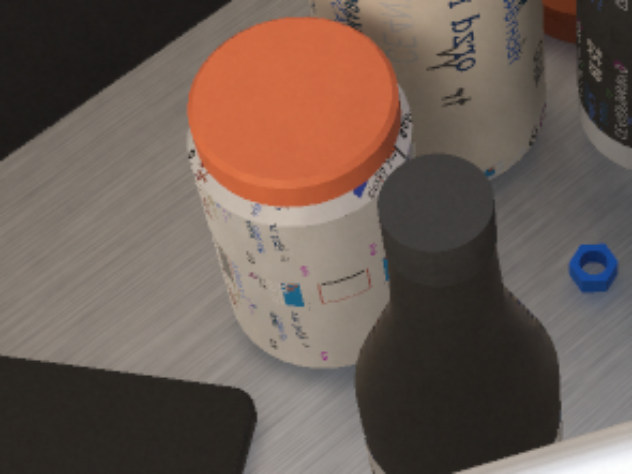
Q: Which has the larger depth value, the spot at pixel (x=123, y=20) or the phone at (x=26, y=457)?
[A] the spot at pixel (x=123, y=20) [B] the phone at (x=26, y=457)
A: [A] the spot at pixel (x=123, y=20)
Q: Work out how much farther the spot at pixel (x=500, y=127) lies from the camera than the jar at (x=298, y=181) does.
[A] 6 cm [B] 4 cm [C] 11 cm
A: [C] 11 cm
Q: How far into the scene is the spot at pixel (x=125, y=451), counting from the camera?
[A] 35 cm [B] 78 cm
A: [B] 78 cm
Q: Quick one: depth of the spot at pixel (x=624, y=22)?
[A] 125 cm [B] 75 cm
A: [B] 75 cm
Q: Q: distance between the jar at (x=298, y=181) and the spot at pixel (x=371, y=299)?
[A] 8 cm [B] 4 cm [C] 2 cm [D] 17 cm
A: [A] 8 cm
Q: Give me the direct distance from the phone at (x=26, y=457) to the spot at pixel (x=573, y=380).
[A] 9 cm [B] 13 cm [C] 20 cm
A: [C] 20 cm
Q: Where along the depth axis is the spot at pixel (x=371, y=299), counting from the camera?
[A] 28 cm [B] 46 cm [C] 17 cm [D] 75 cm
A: [D] 75 cm
